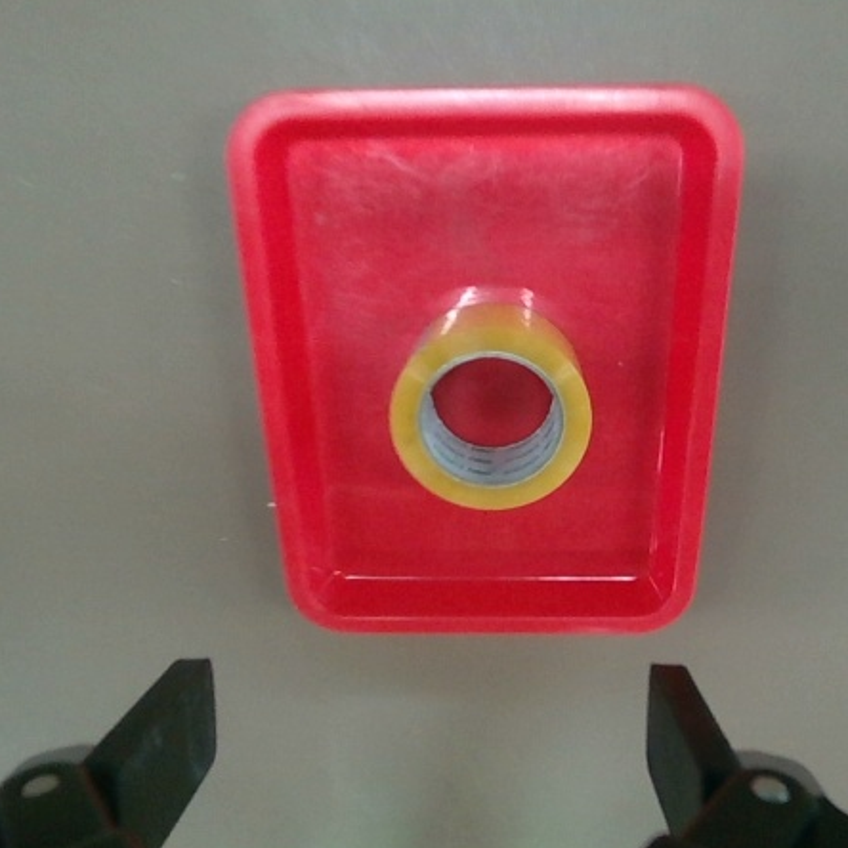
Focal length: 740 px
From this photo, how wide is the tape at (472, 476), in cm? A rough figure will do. 11cm.
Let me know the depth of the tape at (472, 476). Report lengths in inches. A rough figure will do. 17in.
